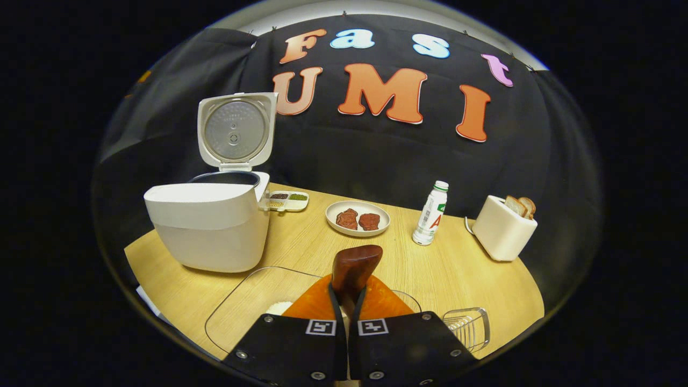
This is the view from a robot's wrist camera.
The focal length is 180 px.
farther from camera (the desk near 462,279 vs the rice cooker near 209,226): desk
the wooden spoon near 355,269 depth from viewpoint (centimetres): 9.6
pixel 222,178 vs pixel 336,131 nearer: pixel 222,178
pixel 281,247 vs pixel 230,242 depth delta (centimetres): 16.3
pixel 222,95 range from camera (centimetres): 60.3
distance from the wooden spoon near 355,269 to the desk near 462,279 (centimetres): 38.0
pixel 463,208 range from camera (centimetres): 69.1
